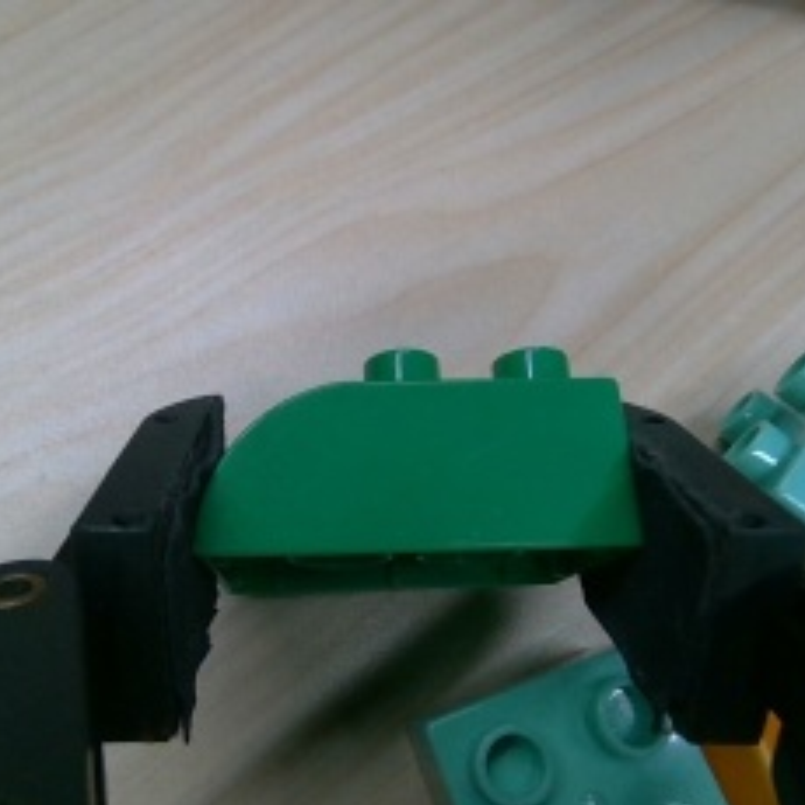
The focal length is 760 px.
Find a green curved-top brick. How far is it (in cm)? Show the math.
Pixel: (411, 481)
Endpoints: (215, 477), (628, 461)
Size in the image = √((628 - 215)² + (477 - 461)²) = 413 px
True size ≈ 4.4 cm
Distance = focal length × true size / size in the image = 760 × 4.4 / 413 = 8.1 cm
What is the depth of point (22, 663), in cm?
5.7
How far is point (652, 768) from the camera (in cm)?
8.7
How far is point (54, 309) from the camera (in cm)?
13.4
